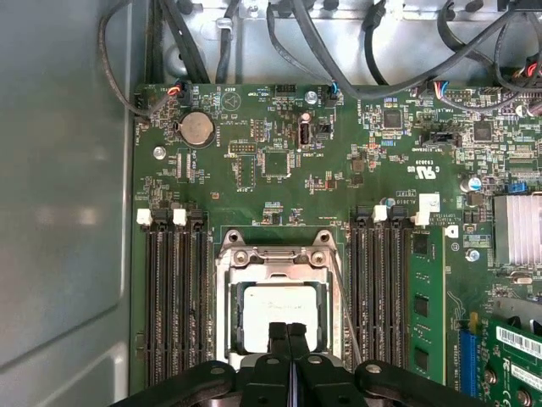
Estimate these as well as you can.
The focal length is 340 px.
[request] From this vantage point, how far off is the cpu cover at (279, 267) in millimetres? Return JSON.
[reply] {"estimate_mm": 199}
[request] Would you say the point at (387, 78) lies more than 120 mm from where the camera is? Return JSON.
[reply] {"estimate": true}
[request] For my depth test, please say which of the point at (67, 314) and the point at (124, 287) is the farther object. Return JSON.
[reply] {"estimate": "point at (124, 287)"}
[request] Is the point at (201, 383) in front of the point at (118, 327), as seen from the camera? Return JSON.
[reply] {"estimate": true}
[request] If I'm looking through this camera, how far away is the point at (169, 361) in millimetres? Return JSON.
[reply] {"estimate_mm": 200}
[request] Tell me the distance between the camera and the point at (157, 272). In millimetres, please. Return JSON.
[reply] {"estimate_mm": 203}
